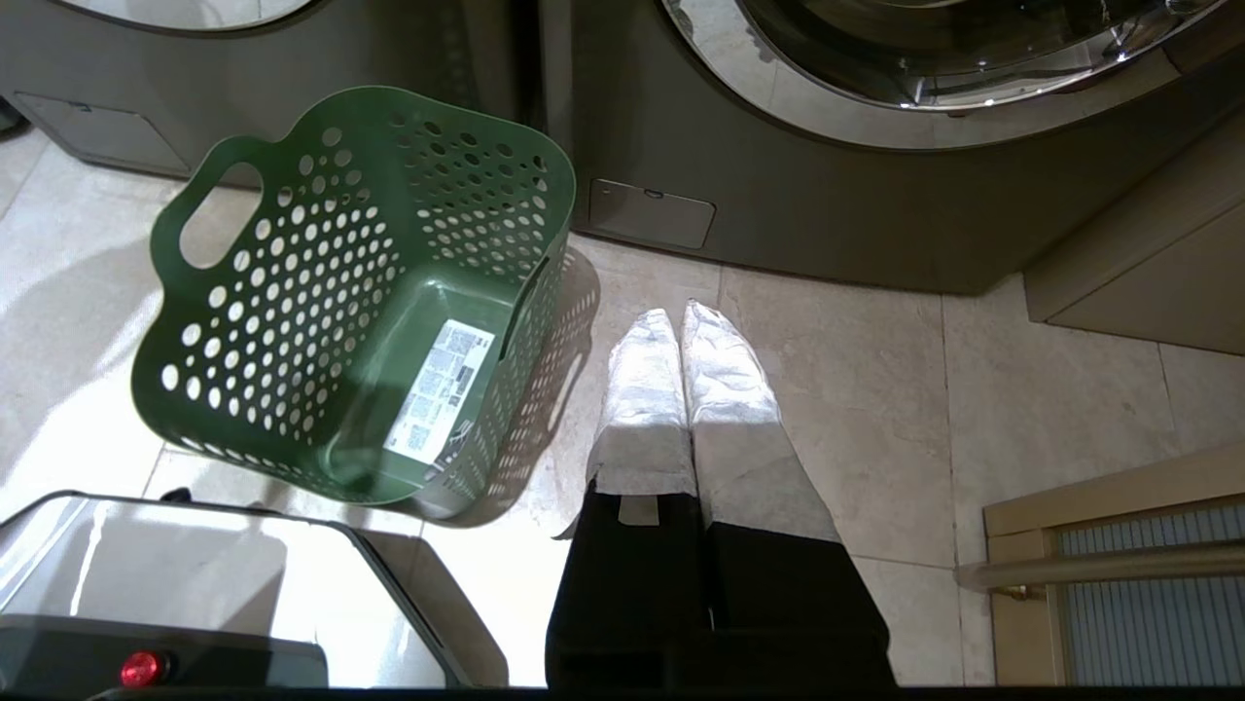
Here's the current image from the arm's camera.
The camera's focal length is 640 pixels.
Query: At what distance from the camera does the basket appear? Give it in millimeters. Answer in a sentence.
Result: That's 774 mm.
Query: What's the white taped label's width? Give it in millimeters. Tell me briefly.
Result: Looks like 69 mm.
Query: The white taped label: how long? Give it in millimeters. Answer in a sentence.
Result: It's about 191 mm long.
